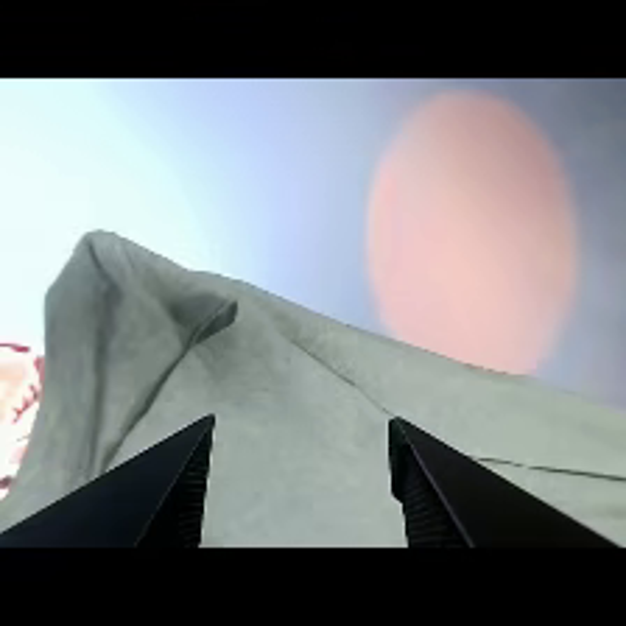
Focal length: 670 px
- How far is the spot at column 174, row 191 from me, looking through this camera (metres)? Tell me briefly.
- Close to 0.376 m.
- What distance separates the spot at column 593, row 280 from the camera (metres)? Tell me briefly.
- Maybe 0.574 m.
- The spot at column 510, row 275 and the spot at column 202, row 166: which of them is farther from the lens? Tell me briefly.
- The spot at column 510, row 275 is the more distant one.
